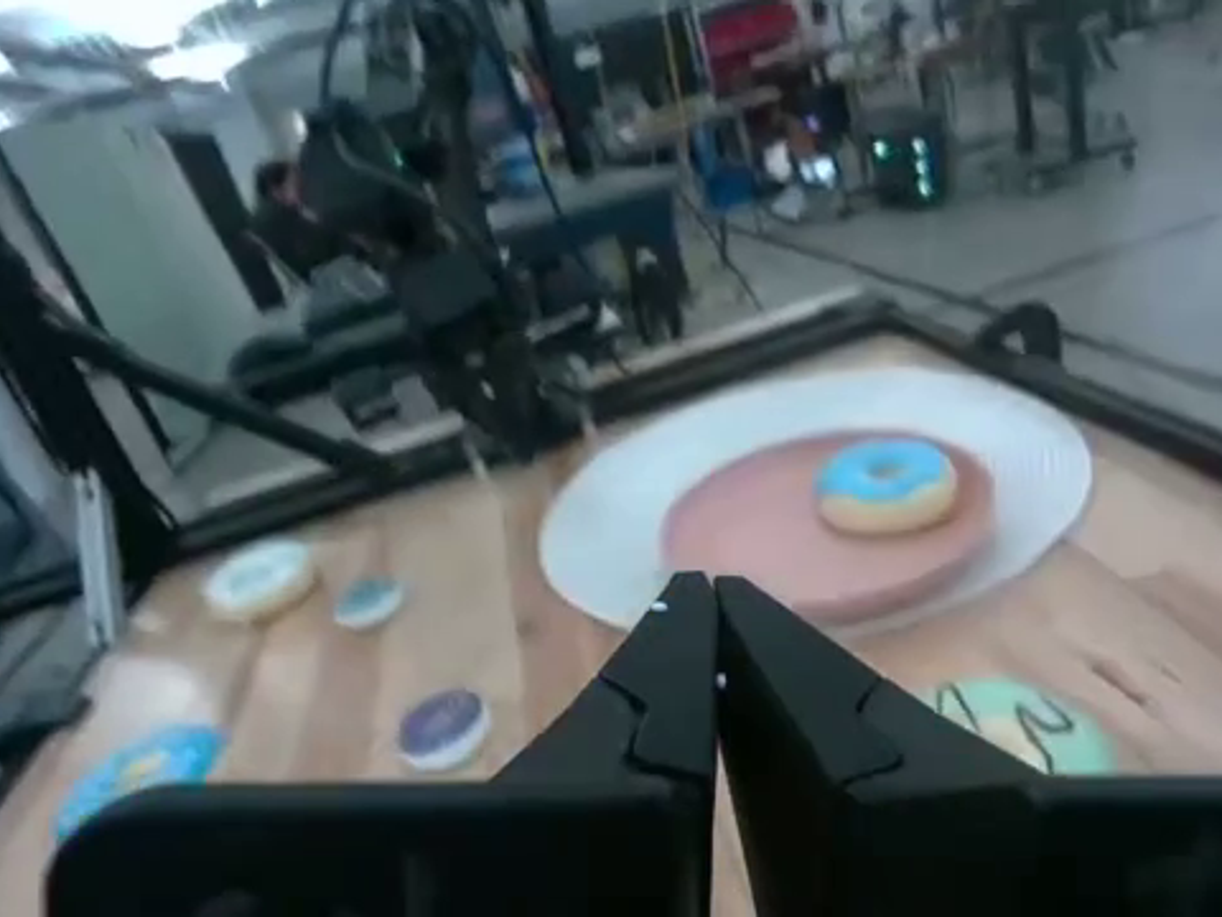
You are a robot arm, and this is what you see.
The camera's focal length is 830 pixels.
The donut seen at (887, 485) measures 77 millimeters across.
